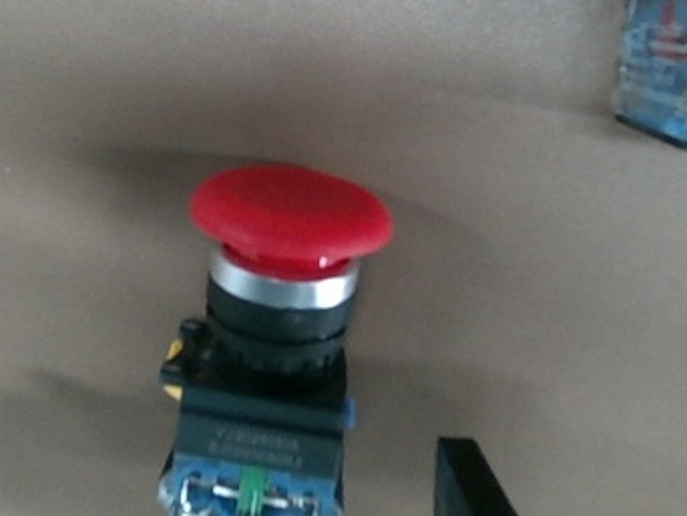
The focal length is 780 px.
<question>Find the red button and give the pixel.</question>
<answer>column 290, row 215</answer>
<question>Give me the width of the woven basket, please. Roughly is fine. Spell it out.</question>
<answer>Can't see any woven basket</answer>
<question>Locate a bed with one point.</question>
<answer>No bed in view</answer>
